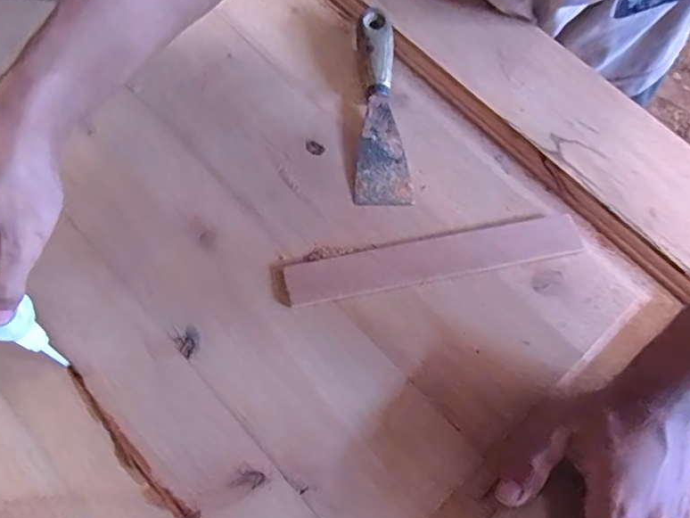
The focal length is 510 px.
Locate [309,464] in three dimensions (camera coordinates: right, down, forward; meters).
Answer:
(-0.024, 0.141, 0.333)

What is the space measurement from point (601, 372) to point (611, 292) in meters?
0.062

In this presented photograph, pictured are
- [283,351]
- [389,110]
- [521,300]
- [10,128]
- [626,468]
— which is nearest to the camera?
[10,128]

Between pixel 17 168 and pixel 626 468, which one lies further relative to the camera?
pixel 626 468

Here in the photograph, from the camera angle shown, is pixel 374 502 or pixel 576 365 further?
pixel 576 365

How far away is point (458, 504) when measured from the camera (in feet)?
1.094

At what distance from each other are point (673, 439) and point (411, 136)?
28.8 centimetres

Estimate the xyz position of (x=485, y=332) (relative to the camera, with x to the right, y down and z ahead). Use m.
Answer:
(0.104, 0.056, 0.385)

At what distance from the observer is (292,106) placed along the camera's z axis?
0.452m

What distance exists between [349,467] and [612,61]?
47.2 centimetres

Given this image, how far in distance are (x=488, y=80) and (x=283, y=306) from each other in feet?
0.898

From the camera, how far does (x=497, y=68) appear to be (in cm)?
47.4

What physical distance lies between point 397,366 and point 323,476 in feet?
0.305

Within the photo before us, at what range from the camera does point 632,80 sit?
0.557 m

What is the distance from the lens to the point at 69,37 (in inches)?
11.26

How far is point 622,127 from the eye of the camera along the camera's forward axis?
458 mm

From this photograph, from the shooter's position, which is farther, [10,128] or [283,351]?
[283,351]

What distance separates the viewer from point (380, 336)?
14.71 inches

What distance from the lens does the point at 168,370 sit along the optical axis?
0.345 m

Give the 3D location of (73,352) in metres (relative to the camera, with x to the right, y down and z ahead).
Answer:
(-0.193, 0.067, 0.344)

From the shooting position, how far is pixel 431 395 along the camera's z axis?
0.361 metres

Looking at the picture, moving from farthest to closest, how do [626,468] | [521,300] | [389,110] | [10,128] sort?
[389,110]
[521,300]
[626,468]
[10,128]

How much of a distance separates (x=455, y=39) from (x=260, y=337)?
12.71 inches
